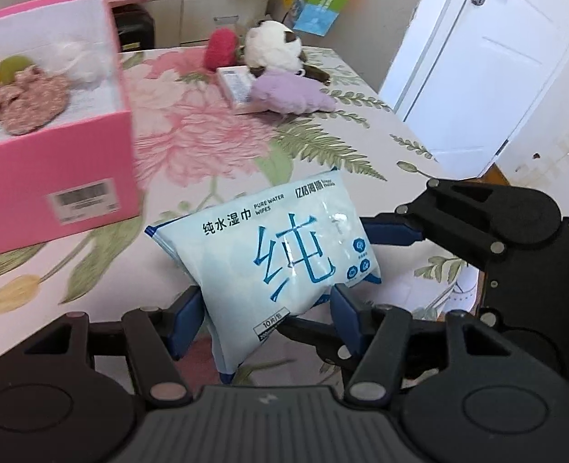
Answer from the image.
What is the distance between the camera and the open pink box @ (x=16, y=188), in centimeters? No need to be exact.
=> It's roughly 17 cm from the lens.
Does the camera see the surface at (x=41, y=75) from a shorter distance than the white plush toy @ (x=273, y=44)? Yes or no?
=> Yes.
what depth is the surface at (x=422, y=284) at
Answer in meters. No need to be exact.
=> The surface at (x=422, y=284) sits about 0.30 m away.
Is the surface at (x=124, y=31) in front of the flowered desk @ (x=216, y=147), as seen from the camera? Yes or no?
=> No.
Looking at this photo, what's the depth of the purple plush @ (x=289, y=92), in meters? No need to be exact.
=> Its depth is about 0.33 m.
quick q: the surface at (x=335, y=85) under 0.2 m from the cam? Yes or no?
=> No.
